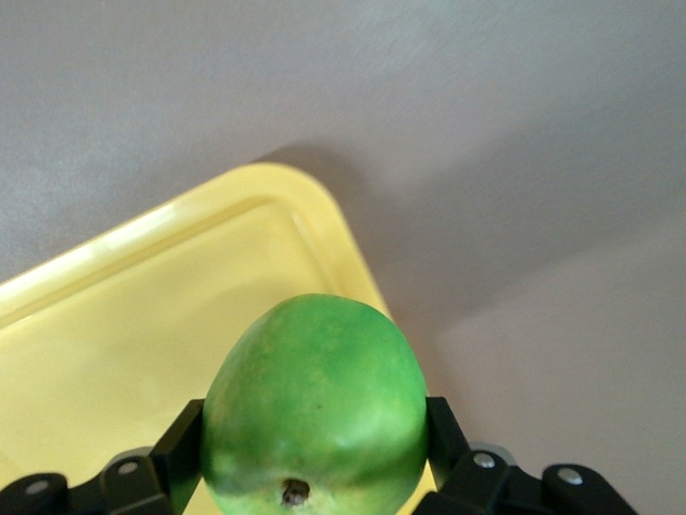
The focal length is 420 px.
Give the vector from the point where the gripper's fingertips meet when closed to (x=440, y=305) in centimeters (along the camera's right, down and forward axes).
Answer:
(6.7, -3.2, 8.2)

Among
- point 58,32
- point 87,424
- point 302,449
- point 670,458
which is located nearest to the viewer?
point 302,449

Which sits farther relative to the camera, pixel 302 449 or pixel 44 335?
pixel 44 335

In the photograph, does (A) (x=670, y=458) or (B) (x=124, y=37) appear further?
(A) (x=670, y=458)

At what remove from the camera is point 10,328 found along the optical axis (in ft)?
0.759

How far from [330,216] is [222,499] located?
11.7 cm

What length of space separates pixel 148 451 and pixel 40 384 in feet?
0.565

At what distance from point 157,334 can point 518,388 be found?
0.230 metres

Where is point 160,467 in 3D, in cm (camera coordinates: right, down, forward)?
(-5.2, 5.8, 11.5)

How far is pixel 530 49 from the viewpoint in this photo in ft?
0.649

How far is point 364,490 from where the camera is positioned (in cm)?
11.8

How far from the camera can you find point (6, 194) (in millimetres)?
212

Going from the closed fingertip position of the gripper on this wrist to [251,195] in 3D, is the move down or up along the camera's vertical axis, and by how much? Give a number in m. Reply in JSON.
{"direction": "up", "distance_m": 0.088}

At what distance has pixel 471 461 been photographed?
107mm

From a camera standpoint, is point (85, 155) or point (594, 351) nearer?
point (85, 155)

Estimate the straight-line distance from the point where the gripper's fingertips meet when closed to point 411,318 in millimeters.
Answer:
101

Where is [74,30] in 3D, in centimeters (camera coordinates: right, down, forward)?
(-12.3, -10.4, 18.6)

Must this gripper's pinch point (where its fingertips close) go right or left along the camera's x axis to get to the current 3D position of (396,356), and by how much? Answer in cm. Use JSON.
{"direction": "right", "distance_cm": 2.8}

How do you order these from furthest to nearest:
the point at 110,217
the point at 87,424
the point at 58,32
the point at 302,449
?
the point at 87,424 > the point at 110,217 > the point at 58,32 > the point at 302,449

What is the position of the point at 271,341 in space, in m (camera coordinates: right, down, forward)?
(-0.024, 0.027, 0.135)

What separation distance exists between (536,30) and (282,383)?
195 millimetres

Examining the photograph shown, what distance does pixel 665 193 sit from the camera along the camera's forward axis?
227 mm

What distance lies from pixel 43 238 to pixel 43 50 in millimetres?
94

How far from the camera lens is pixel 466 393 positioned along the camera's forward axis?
27.1 cm

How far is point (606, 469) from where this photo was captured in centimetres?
30.4

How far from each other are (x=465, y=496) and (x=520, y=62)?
0.192 meters

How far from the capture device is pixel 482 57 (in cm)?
19.8
